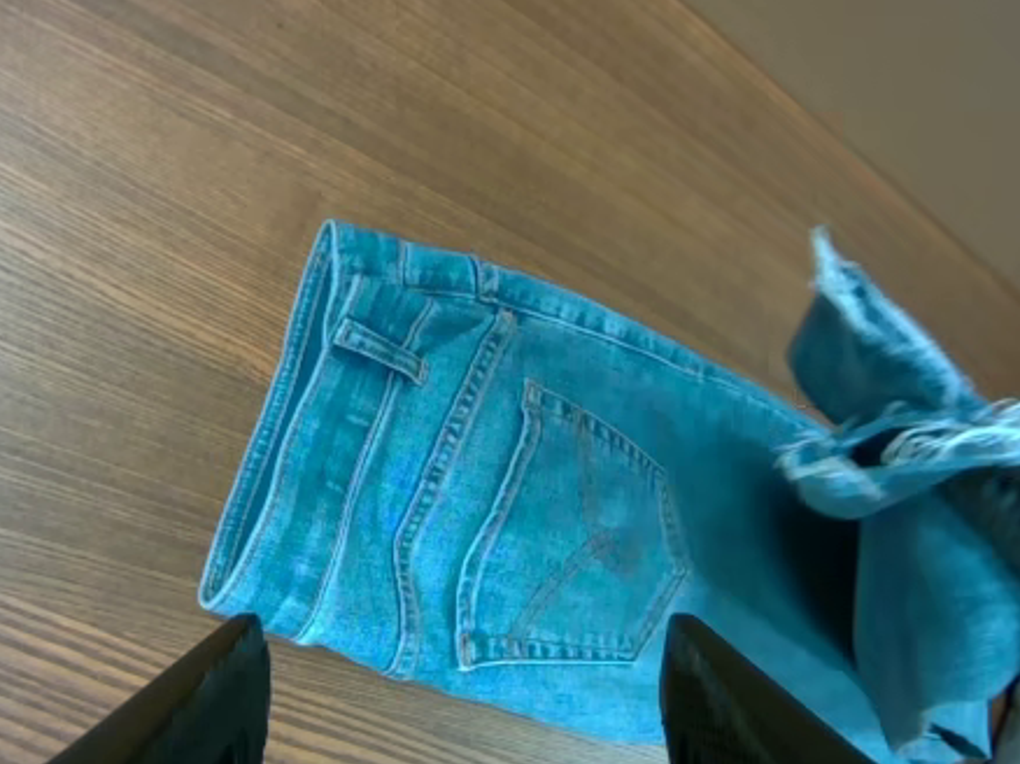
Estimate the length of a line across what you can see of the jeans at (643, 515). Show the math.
True size ≈ 23.1 cm
Edge pixels: (572, 727), (697, 354)
Apparent size = √((697 - 572)² + (727 - 354)²) = 393 px
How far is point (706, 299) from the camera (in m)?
0.497
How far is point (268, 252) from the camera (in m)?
0.361
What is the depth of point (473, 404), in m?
0.377
